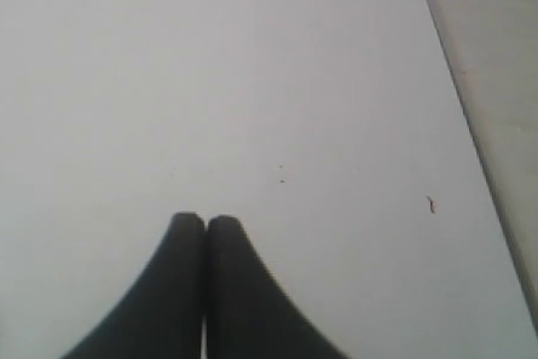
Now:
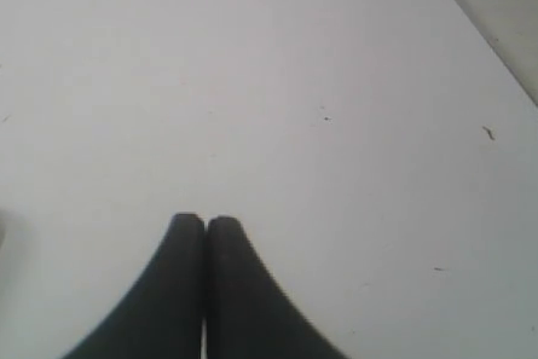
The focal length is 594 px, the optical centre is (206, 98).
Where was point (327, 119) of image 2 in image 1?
[282, 180]
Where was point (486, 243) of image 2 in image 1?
[404, 336]
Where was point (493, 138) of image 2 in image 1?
[434, 211]
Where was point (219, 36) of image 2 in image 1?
[188, 64]
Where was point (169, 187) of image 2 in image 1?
[126, 267]
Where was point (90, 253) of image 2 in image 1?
[50, 344]
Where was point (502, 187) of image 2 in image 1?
[430, 270]
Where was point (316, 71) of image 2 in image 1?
[278, 116]
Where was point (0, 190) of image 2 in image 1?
out of view
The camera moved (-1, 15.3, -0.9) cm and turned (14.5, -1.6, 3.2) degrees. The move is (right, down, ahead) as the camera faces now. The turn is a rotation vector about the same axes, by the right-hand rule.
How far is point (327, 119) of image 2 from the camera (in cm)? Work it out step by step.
Match in image 1: (282, 180)
Lens distortion: small
With the camera's turn undone = (282, 180) rotated by (-14.5, 1.6, -3.2) degrees = (314, 338)
Disparity in y = 338 - 119 = 219 px
Pixels from centre = 338 - 98 = 240 px
Depth = (focal length * move down - pixels from centre * move ahead) / disparity = (594 * 15.3 - 240 * (-0.9)) / 219 = (9088.2 - (-216)) / 219 = 9304.2 / 219 = 42.5 cm
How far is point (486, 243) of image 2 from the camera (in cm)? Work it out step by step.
Match in image 1: (404, 336)
Lens distortion: small
With the camera's turn undone = (404, 336) rotated by (-14.5, 1.6, -3.2) degrees = (474, 524)
Disparity in y = 524 - 243 = 281 px
Pixels from centre = 524 - 98 = 426 px
Depth = (focal length * move down - pixels from centre * move ahead) / disparity = (594 * 15.3 - 426 * (-0.9)) / 281 = (9088.2 - (-383.4)) / 281 = 9471.6 / 281 = 33.7 cm
